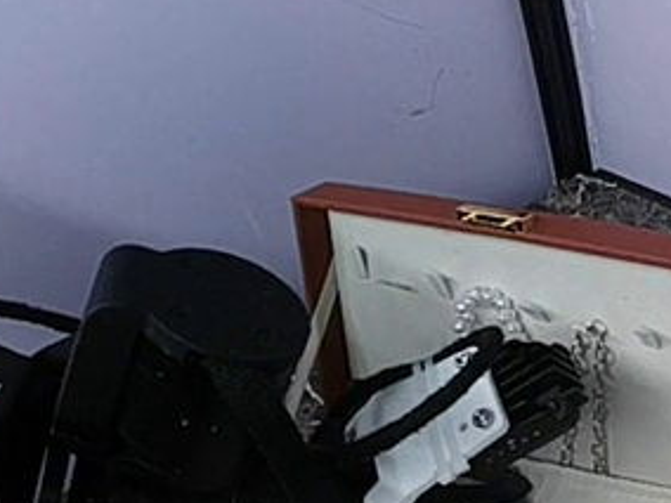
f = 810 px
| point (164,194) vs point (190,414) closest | point (190,414) |
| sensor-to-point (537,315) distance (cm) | 33.7 |
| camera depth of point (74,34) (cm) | 54.9 |
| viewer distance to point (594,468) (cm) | 34.9 |
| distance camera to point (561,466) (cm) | 35.3 |
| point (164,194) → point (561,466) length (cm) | 38.9 |
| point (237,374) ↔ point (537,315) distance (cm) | 15.5 |
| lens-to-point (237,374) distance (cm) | 23.3 |
